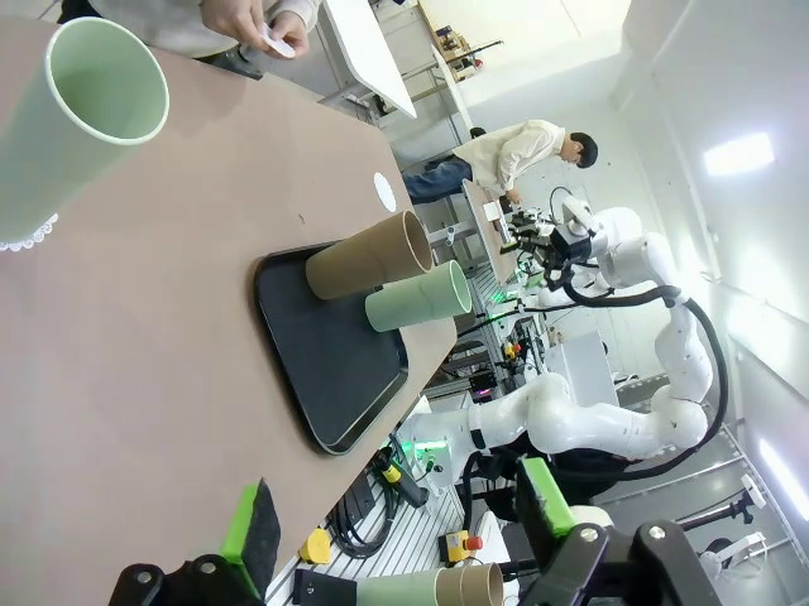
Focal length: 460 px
Estimate how far from the lens the tan cup at pixel (386, 253) is. Answer in mm. No need to be exact.
552 millimeters
depth of the black tray
Answer in mm. No need to be exact.
639 millimeters
Please estimate the real-world length of the tan cup at pixel (386, 253), taking its longest visible dimension. Answer in mm. No need to be exact.
169 millimeters
Width of the tan cup at pixel (386, 253) please. Answer in mm. No need to be exact.
71 millimeters
What's the distance from my viewpoint to the mint cup at pixel (94, 104) in mm? No need to be exact.
230 millimeters
